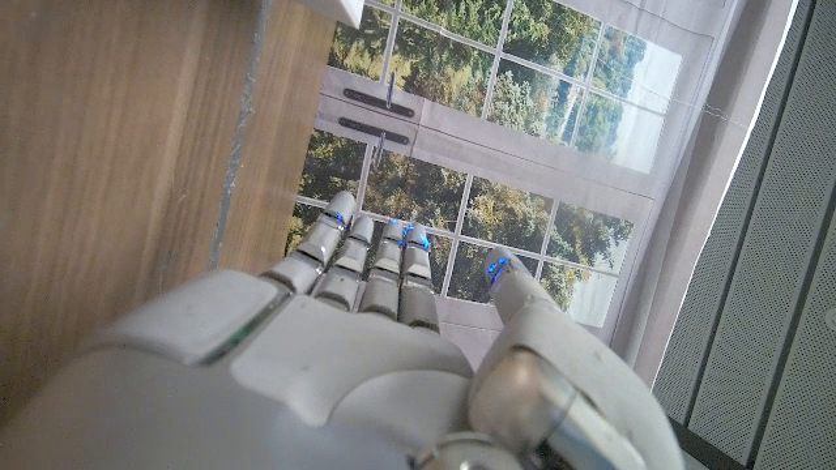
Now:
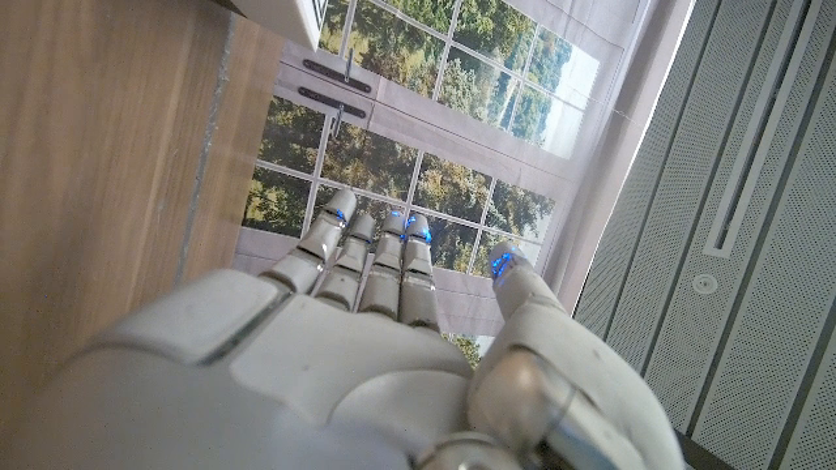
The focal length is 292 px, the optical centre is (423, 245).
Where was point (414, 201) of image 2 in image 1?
[463, 231]
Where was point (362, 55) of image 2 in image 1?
[404, 78]
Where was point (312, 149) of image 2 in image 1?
[353, 181]
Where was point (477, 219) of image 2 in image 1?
[537, 249]
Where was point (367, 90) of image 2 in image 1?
[410, 115]
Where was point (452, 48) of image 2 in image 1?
[502, 61]
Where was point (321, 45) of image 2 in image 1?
[362, 72]
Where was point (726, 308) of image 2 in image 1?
out of view
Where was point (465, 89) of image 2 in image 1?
[519, 103]
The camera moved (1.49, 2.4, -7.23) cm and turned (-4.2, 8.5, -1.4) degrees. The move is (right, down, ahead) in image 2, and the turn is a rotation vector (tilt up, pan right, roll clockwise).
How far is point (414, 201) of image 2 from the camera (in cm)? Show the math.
Same point in image 1: (463, 231)
Lens distortion: small
With the camera's turn undone = (463, 231) rotated by (4.2, -8.5, 1.4) degrees = (420, 210)
Parallax in y = 210 − 201 = 9 px, too small to triangulate
Depth by eye ≈ 66.0 cm
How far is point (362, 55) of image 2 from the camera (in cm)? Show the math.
Same point in image 1: (404, 78)
Lens distortion: small, but non-square pixels can throw off triangulation
Depth by eye ≈ 56.6 cm
